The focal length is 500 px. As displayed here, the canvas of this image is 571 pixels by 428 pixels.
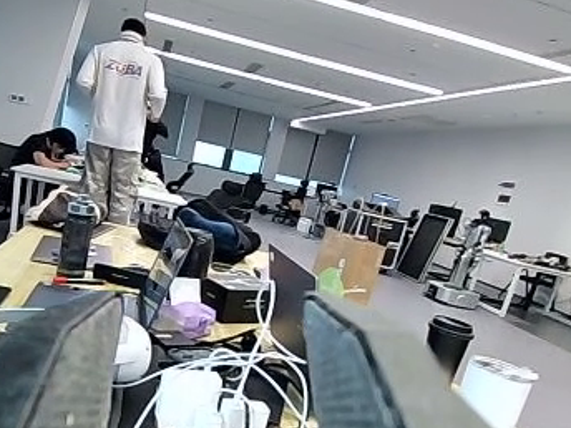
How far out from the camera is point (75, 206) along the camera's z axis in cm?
126.5

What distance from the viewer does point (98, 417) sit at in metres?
0.078

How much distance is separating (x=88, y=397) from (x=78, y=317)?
1.3 cm

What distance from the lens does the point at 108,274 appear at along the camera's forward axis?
1.335m

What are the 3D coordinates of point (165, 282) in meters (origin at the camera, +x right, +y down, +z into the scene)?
(-0.247, 0.139, 1.003)

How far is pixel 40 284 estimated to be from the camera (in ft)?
3.714

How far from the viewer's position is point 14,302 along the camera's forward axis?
98.2 centimetres

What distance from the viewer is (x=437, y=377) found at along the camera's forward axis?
6.7 cm

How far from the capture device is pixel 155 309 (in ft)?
3.307

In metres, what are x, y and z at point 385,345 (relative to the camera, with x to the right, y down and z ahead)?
(0.014, 0.019, 0.071)

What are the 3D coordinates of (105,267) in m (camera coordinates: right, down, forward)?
(-0.502, 0.146, 1.345)

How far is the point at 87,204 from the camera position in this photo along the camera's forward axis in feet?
4.214

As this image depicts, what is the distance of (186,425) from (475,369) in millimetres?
458

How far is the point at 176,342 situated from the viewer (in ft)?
3.175
